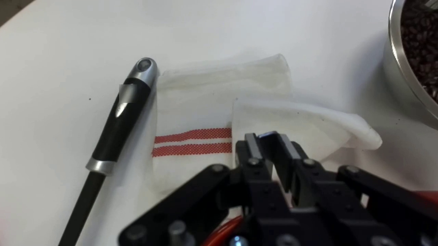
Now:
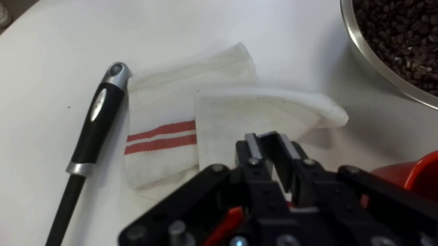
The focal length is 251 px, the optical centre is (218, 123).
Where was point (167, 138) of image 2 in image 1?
[198, 143]
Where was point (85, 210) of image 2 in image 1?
[100, 210]
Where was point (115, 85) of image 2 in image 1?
[143, 81]
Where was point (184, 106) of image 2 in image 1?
[216, 112]
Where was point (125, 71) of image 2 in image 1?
[153, 68]
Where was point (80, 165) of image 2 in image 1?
[101, 162]
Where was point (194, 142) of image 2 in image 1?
[227, 150]
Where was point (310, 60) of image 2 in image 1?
[341, 79]
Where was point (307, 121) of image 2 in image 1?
[340, 141]
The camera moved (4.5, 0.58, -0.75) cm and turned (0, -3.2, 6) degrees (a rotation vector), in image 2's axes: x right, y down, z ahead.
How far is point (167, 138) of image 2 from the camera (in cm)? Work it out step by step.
In image 1: (198, 143)
Lens distortion: small
Corrected for the turn = (198, 143) rotated by (0, 3.2, -6) degrees = (214, 144)
Disparity in x = 214 - 167 = 47 px
Pixels from centre = 214 - 218 = -4 px
Depth = (focal length · move right - pixels from centre · move ahead) / disparity = (251 · 4.5 - (-4) · (-0.75)) / 47 = (1129.5 - 3) / 47 = 1126.5 / 47 = 24.0 cm
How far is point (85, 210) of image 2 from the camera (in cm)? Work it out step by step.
In image 1: (100, 210)
Lens distortion: small
Corrected for the turn = (100, 210) rotated by (0, 3.2, -6) degrees = (126, 219)
Disparity in x = 126 - 85 = 41 px
Pixels from centre = 126 - 218 = -92 px
Depth = (focal length · move right - pixels from centre · move ahead) / disparity = (251 · 4.5 - (-92) · (-0.75)) / 41 = (1129.5 - 69) / 41 = 1060.5 / 41 = 25.9 cm
